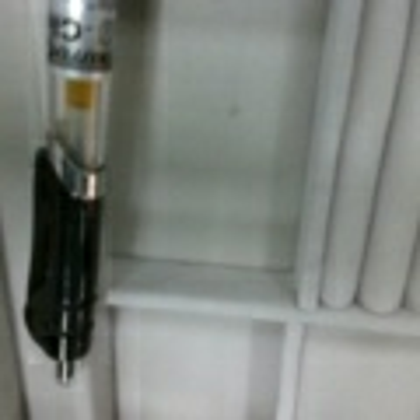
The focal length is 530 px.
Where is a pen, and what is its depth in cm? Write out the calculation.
Pixel: (68, 201)
Edges: (37, 188), (104, 193)
Apparent size = √((104 - 37)² + (193 - 188)²) = 67 px
True size ≈ 1.4 cm
Distance from the camera = focal length · true size / apparent size = 530 · 1.4 / 67 = 11.1 cm
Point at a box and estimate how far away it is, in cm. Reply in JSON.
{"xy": [218, 292], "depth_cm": 13.1}
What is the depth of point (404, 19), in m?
0.101
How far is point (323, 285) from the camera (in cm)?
12.5
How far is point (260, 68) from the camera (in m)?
0.120
